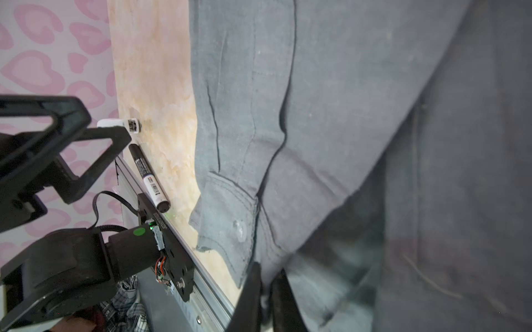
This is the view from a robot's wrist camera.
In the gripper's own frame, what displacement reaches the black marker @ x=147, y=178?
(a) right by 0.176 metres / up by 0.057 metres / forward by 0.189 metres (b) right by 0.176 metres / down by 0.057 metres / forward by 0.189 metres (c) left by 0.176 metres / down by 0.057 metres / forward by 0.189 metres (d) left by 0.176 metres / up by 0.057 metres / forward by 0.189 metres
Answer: c
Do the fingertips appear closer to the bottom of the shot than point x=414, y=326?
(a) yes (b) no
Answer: b
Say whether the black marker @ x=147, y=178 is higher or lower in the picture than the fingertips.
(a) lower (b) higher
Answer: b
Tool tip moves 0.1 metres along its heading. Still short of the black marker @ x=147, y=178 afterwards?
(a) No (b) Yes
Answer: b
